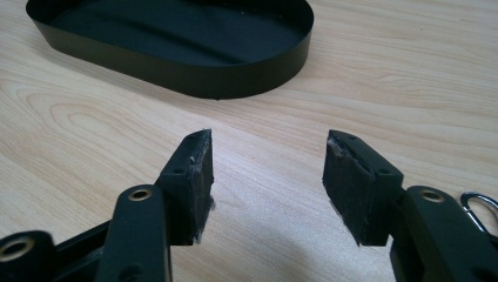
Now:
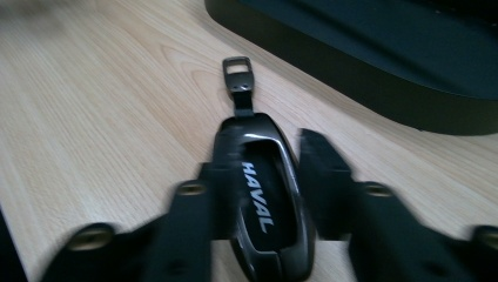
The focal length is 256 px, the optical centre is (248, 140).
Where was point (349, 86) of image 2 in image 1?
[160, 79]
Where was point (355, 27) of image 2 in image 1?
[179, 34]
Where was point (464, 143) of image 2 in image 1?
[248, 102]
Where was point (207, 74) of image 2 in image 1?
[42, 95]
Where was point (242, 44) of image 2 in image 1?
[79, 64]
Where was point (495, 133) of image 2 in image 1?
[269, 90]
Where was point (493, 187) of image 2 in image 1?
[262, 126]
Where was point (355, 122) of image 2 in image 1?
[168, 105]
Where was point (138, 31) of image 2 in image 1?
out of view
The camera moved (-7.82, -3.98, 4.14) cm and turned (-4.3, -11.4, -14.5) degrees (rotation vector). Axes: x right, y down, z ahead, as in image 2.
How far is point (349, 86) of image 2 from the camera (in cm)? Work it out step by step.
Same point in image 1: (160, 79)
Lens distortion: small
Corrected for the turn = (160, 79) rotated by (4.3, 11.4, 14.5) degrees = (232, 48)
Shift in x = 232 - 349 = -117 px
Pixels from centre = 232 - 248 = -16 px
Depth = (focal length · move right - pixels from centre · move ahead) / shift = (256 · (-7.82) - (-16) · 4.14) / (-117) = (-2001.92 - (-66.24)) / (-117) = -1935.68 / (-117) = 16.5 cm
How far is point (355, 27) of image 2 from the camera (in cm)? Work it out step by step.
Same point in image 1: (179, 34)
Lens distortion: small
Corrected for the turn = (179, 34) rotated by (4.3, 11.4, 14.5) degrees = (261, 6)
Shift in x = 261 - 355 = -94 px
Pixels from centre = 261 - 248 = 13 px
Depth = (focal length · move right - pixels from centre · move ahead) / shift = (256 · (-7.82) - 13 · 4.14) / (-94) = (-2001.92 - 53.82) / (-94) = -2055.74 / (-94) = 21.9 cm
